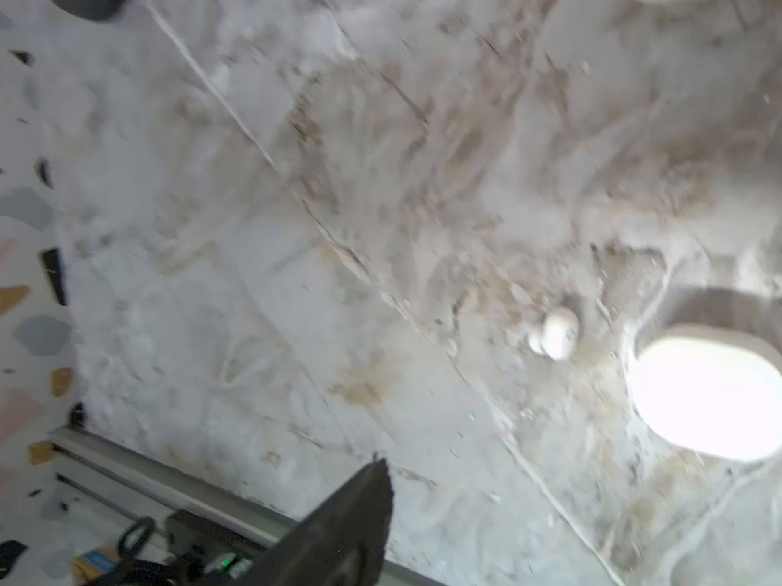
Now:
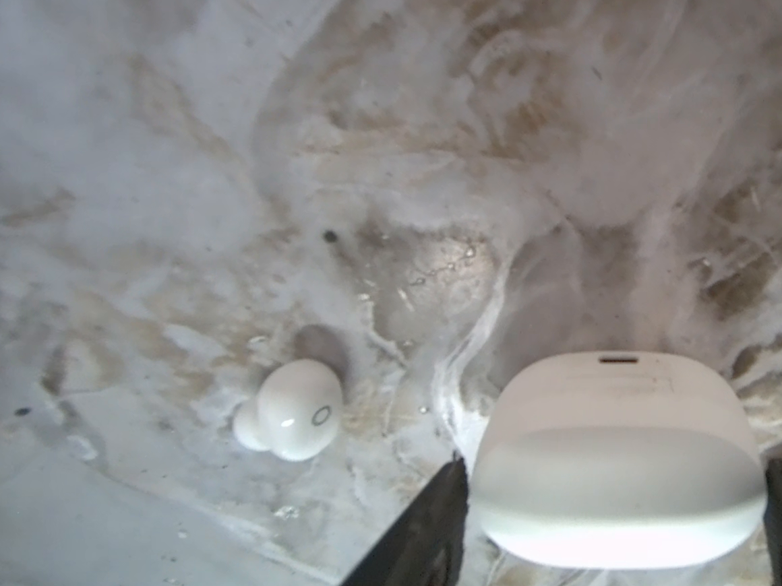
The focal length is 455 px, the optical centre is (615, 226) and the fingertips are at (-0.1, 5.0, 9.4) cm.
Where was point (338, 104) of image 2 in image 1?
[612, 188]
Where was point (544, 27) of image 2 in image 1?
[701, 160]
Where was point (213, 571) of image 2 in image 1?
[476, 450]
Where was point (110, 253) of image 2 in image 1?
[504, 246]
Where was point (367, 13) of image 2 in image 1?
[631, 153]
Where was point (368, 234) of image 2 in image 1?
[609, 247]
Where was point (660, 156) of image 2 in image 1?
[751, 220]
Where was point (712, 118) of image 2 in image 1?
[777, 203]
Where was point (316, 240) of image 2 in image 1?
[587, 248]
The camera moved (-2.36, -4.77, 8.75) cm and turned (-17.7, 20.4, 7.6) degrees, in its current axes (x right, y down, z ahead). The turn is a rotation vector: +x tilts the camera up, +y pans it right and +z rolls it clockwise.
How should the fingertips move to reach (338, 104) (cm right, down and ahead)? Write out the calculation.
In image 1: (612, 188)
Lens distortion: small
With the camera's turn undone = (612, 188) rotated by (17.7, -20.4, -7.6) degrees = (417, 41)
Disparity in x = 417 - 338 = 79 px
Pixels from centre = 417 - 615 = -198 px
Depth = (focal length * move right - pixels from centre * move ahead) / disparity = (455 * (-2.36) - (-198) * 8.75) / 79 = (-1073.8 - (-1732.5)) / 79 = 658.7 / 79 = 8.3 cm
Right of the camera = (x - centre x) * depth / focal length = (338 - 615) * 8.3 / 455 = -5.1 cm
Down from the camera = (y - centre y) * depth / focal length = (104 - 226) * 8.3 / 455 = -2.2 cm
Offset = (right, down, depth) - fingertips = (-5.1, -2.2, 8.3) - (-0.1, 5.0, 9.4) = (-5.0, -7.2, -1.1) cm
Would closing now pinch that exact spot? no
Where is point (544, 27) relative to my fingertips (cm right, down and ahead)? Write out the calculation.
In image 1: (701, 160)
Lens distortion: small
With the camera's turn undone = (701, 160) rotated by (17.7, -20.4, -7.6) degrees = (516, 2)
Disparity in x = 516 - 544 = -28 px
Pixels from centre = 516 - 615 = -99 px
Depth = (focal length * move right - pixels from centre * move ahead) / disparity = (455 * (-2.36) - (-99) * 8.75) / (-28) = (-1073.8 - (-866.25)) / (-28) = -207.55 / (-28) = 7.4 cm
Right of the camera: about -1.1 cm
Down from the camera: about -3.0 cm
Offset = (right, down, depth) - fingertips = (-1.1, -3.0, 7.4) - (-0.1, 5.0, 9.4) = (-1.0, -8.0, -2.0) cm
Would closing now pinch that exact spot? no
